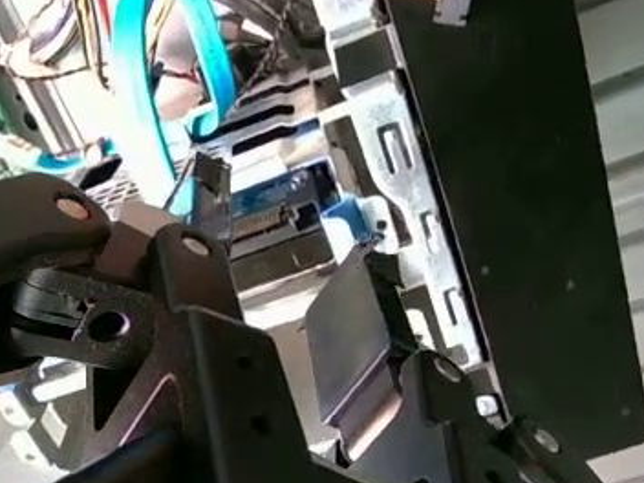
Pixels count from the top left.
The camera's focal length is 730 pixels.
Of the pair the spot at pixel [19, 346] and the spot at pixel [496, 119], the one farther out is the spot at pixel [496, 119].
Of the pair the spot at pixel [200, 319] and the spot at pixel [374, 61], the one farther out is the spot at pixel [374, 61].
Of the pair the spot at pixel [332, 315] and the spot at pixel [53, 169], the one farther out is the spot at pixel [53, 169].
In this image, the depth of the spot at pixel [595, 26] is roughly 33.7 centimetres.
